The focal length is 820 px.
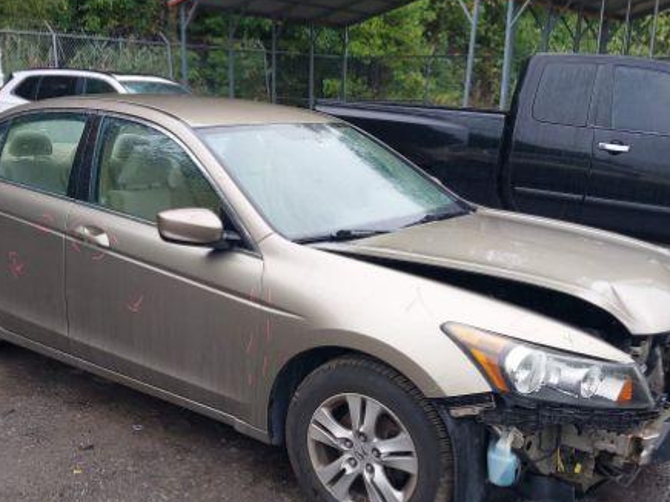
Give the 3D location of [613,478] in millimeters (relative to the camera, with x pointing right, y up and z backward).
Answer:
(1018, -831, -3007)

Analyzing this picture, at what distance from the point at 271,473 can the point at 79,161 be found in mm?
1827

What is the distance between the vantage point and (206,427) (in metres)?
4.15

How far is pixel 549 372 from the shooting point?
9.23ft

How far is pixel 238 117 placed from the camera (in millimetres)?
4129

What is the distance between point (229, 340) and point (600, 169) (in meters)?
4.52

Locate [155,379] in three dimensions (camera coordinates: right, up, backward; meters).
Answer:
(-0.83, -0.60, -3.78)

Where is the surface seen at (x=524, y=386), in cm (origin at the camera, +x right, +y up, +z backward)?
(64, -46, -280)

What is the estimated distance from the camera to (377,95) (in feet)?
69.3

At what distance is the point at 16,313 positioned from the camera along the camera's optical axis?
4.39 metres

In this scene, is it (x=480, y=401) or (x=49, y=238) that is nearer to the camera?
(x=480, y=401)

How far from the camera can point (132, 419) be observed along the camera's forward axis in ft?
13.8

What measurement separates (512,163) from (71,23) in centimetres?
1918

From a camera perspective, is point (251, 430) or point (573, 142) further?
point (573, 142)

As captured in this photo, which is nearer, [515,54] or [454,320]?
[454,320]

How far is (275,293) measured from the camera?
3.31 meters

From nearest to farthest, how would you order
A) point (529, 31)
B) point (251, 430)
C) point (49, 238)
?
1. point (251, 430)
2. point (49, 238)
3. point (529, 31)

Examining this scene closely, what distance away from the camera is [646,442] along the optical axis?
2.84 meters

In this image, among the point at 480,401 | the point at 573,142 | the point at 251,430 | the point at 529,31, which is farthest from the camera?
the point at 529,31

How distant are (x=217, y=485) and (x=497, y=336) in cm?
148

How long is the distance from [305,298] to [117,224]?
1164 mm

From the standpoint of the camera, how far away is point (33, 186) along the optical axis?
4366 millimetres

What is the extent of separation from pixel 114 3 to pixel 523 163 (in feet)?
61.4
